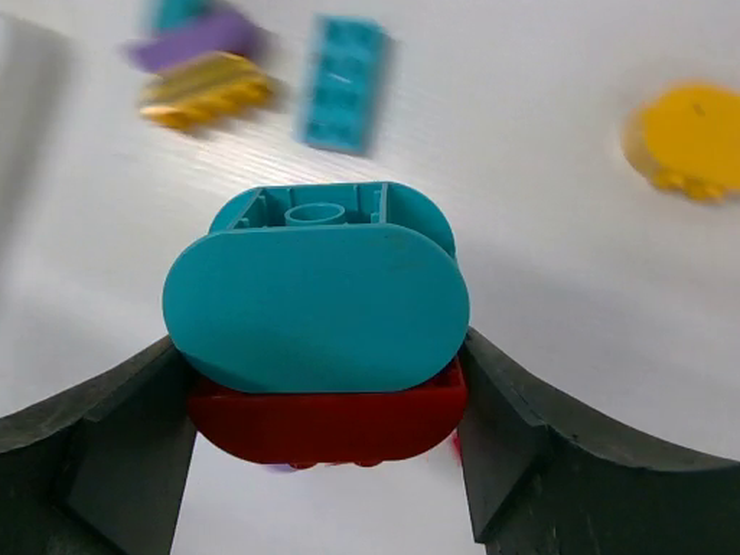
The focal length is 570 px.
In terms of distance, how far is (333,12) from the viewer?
0.969ft

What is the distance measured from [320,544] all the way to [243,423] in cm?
22.0

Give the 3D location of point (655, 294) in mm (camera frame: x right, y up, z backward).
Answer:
(139, -8, -280)

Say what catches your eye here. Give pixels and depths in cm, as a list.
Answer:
- rounded teal brick (315, 302): 11.3 cm
- red brick (325, 428): 12.8 cm

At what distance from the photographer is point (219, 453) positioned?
32.1 cm

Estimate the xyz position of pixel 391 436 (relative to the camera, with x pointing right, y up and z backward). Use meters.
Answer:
(0.005, -0.036, -0.128)

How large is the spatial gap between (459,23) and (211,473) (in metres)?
0.28

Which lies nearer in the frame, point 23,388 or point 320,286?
point 320,286

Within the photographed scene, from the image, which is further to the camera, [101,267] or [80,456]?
[101,267]

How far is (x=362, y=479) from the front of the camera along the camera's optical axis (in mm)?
309

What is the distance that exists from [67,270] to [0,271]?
0.05 meters

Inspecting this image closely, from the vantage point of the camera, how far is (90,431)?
0.264ft

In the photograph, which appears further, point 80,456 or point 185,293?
point 185,293

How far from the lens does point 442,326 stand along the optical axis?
0.12 meters

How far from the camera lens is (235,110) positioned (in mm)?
299

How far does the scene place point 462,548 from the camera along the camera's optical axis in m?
0.30

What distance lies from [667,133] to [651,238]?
0.06 meters

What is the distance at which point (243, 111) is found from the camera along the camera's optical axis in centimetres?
30.6
